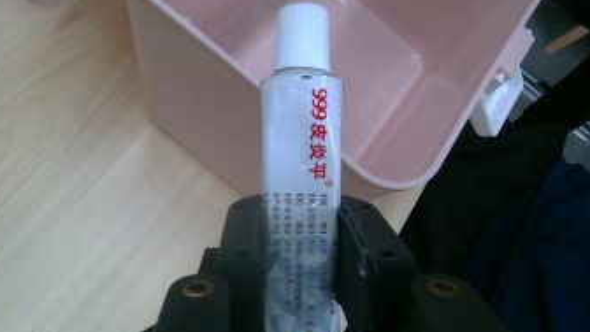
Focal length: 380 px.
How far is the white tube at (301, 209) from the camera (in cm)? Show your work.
Actual size ≈ 1.8 cm
Opposite edges: (266, 209), (338, 209)
Size in the image = 338 - 266 = 72 px
Depth = focal length * actual size / size in the image = 380 * 1.8 / 72 = 9.5 cm
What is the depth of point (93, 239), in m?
0.23
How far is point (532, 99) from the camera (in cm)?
125.9
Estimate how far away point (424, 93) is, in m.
0.31
